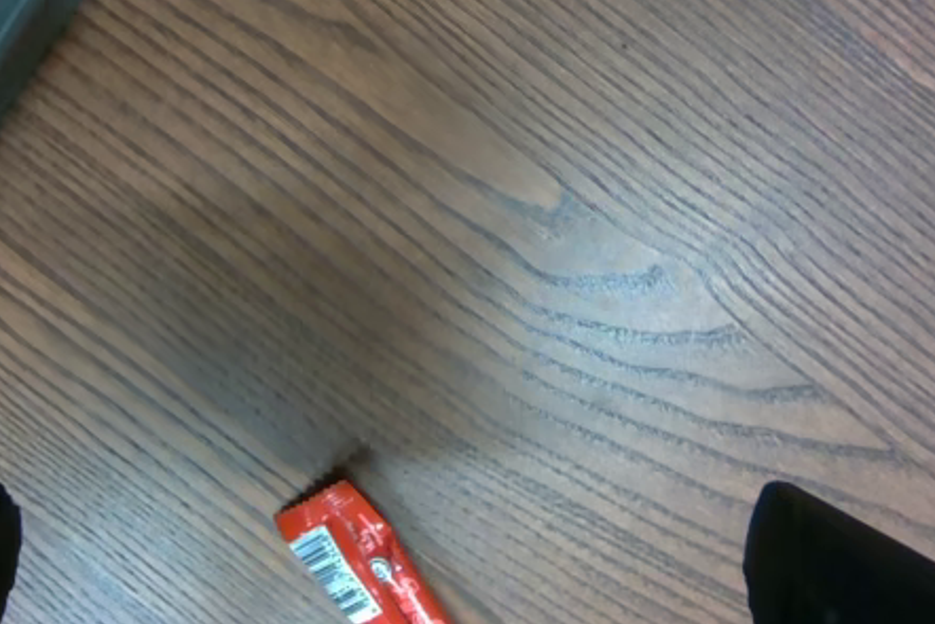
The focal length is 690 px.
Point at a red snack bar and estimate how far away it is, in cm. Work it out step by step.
Position in the image: (335, 529)
Opposite edges: (341, 611), (407, 558)
Apparent size = √((407 - 341)² + (611 - 558)²) = 85 px
Physical size ≈ 2.7 cm
Distance from the camera = focal length · physical size / apparent size = 690 · 2.7 / 85 = 21.9 cm
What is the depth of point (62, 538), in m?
0.230
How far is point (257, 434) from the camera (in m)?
0.224
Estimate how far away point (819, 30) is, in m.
0.205
